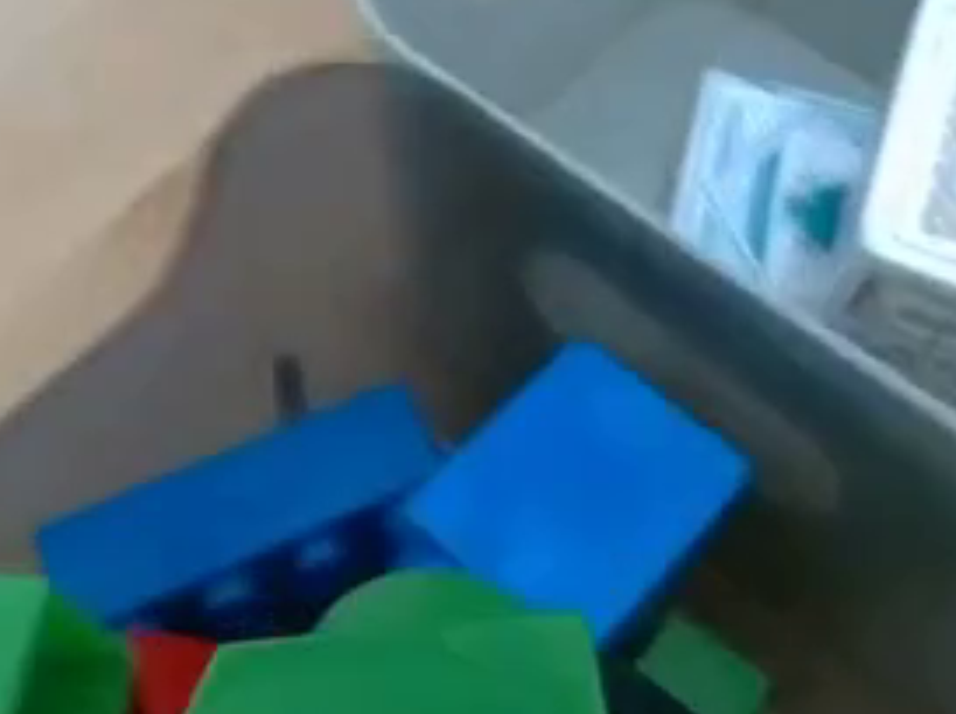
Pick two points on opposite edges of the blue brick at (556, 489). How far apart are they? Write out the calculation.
Real span ~ 3.2 cm
Edges: (478, 431), (671, 576)
Span in pixels = sqrt((671 - 478)**2 + (576 - 431)**2) = 241 px
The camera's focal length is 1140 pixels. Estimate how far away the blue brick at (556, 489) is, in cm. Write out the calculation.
Distance = focal length * real span / span in pixels = 1140 * 3.2 / 241 = 15.1 cm
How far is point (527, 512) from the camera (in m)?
0.150
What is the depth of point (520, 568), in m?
0.147
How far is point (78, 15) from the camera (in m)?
0.274
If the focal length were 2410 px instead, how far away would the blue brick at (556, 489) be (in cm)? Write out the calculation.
Distance = focal length * real span / span in pixels = 2410 * 3.2 / 241 = 32.0 cm
